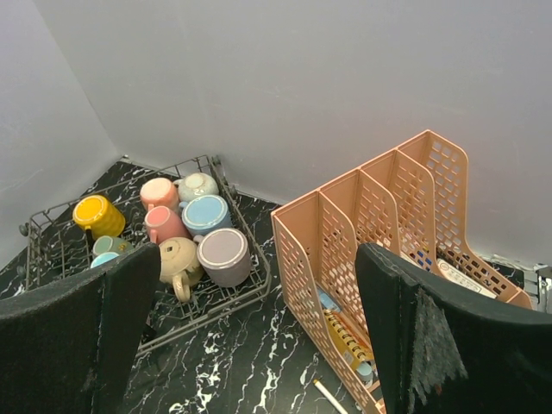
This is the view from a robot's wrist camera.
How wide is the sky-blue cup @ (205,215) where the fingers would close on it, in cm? 10.0 cm or so.
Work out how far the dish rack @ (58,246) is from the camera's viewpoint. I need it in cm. Looks like 83.8 cm.
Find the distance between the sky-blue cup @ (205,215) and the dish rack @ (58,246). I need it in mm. The distance is about 412 mm.
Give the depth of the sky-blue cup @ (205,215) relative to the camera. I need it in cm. That's 73.6 cm.
